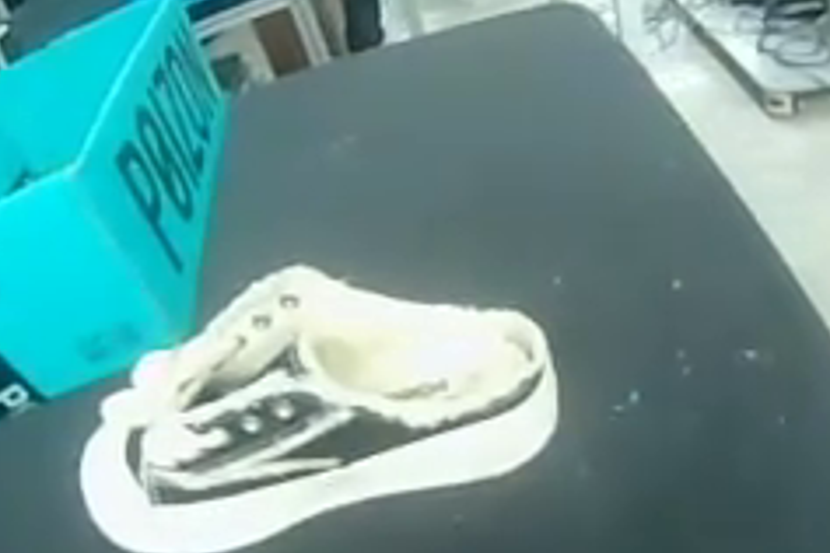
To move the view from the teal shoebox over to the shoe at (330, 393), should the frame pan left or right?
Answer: Right
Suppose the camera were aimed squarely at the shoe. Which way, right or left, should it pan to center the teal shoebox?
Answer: Left
